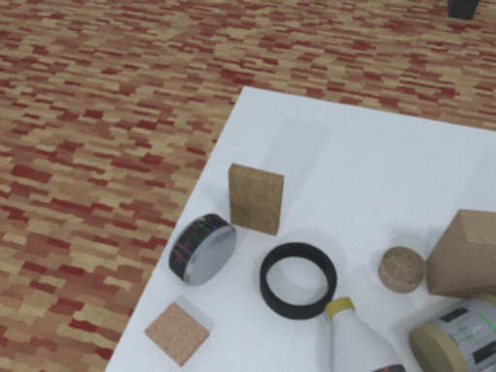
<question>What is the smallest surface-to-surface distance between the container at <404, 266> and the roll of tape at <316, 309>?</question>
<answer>~5.6 cm</answer>
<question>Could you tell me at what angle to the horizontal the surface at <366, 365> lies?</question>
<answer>~19 degrees</answer>
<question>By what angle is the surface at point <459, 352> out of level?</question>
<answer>~19 degrees</answer>
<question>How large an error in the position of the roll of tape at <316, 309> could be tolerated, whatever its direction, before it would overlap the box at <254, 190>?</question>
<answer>~2.7 cm</answer>
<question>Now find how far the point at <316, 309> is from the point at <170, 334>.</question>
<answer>~16.3 cm</answer>
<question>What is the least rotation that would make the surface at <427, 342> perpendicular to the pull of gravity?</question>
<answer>~90 degrees</answer>
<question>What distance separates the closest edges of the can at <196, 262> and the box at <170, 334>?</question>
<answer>~2.5 cm</answer>
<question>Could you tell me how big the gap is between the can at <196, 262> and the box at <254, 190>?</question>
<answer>~2.8 cm</answer>
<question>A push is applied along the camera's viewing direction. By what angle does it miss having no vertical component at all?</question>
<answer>~50 degrees</answer>
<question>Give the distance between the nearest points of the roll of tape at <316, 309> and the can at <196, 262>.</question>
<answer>~3.8 cm</answer>
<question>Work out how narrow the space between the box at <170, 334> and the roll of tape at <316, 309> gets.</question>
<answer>~7.5 cm</answer>
